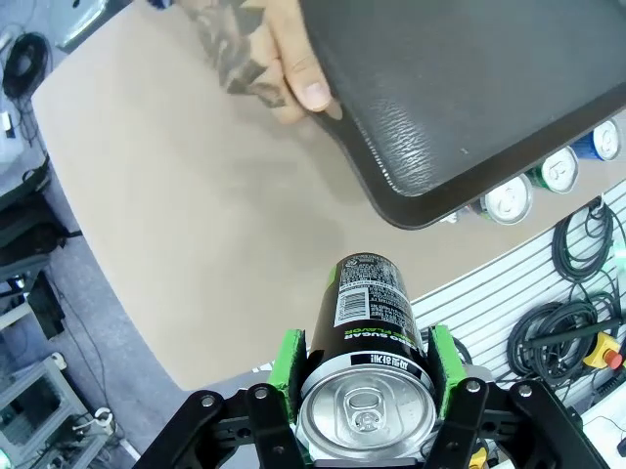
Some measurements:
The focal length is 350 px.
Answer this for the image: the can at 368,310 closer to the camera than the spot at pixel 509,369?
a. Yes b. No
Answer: a
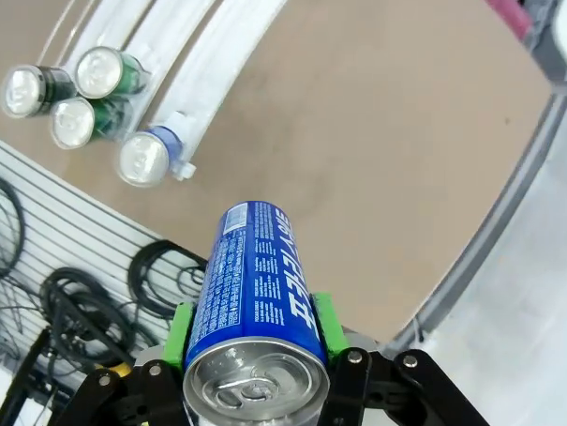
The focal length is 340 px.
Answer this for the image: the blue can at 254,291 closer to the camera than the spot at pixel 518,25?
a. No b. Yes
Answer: b
